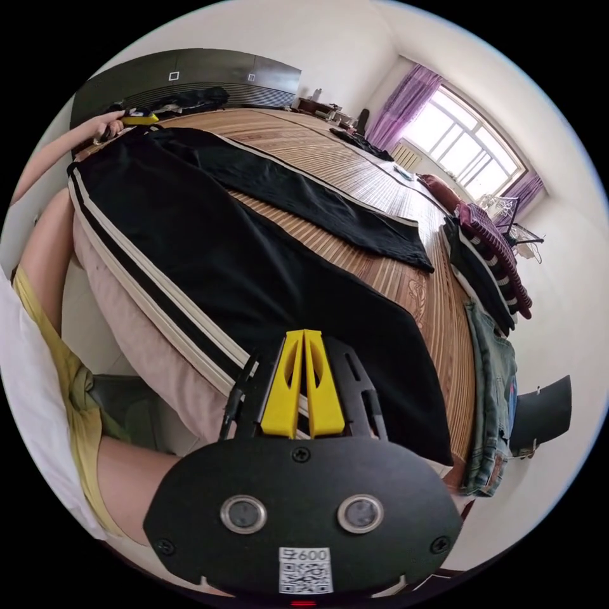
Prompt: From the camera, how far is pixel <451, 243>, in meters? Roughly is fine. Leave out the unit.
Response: 0.46

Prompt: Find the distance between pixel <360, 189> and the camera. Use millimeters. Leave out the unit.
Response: 467

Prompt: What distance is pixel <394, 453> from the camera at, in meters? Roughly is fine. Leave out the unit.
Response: 0.04

